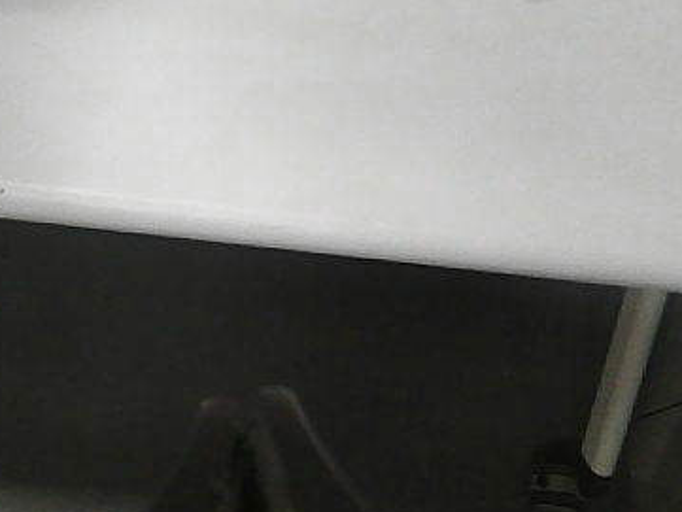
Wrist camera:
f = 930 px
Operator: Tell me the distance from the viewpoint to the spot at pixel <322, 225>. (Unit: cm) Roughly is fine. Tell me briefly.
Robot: That's 38 centimetres.
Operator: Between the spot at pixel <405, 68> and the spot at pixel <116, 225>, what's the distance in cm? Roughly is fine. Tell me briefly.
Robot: 14 centimetres
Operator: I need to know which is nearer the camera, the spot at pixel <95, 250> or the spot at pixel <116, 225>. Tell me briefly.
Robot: Looks like the spot at pixel <116, 225>.
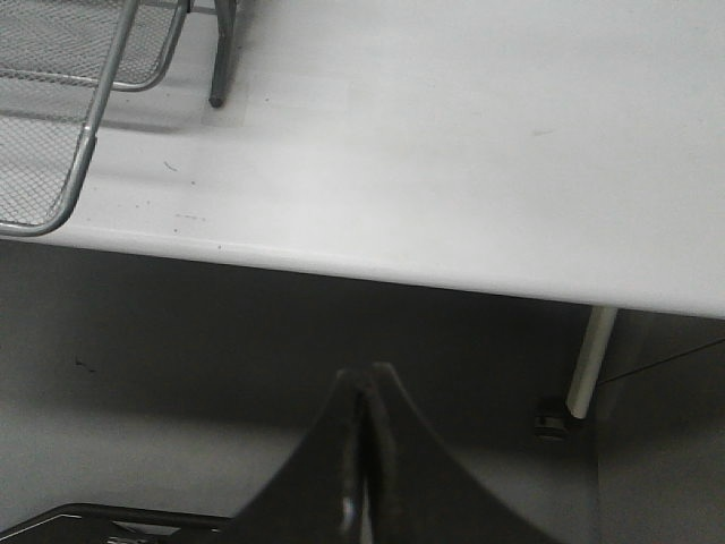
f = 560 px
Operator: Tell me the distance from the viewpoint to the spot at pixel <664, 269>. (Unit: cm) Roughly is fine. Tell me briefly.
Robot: That's 38 centimetres.
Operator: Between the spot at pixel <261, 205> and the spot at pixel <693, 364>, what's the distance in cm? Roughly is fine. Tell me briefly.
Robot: 55 centimetres
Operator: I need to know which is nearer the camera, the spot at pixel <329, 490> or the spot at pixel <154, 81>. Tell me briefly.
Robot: Looks like the spot at pixel <329, 490>.
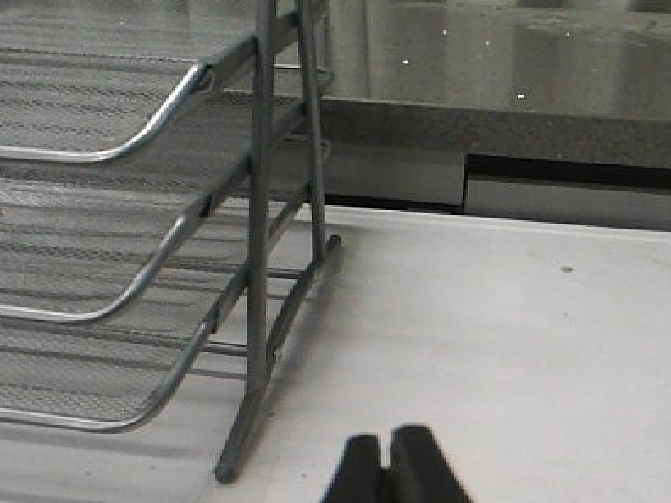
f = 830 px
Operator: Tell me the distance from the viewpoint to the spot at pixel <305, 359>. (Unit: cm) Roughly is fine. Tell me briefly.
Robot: That's 49 centimetres.
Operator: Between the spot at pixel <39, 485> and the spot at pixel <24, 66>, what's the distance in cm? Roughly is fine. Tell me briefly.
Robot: 23 centimetres
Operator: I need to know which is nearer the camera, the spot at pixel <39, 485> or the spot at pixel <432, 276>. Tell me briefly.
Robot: Looks like the spot at pixel <39, 485>.
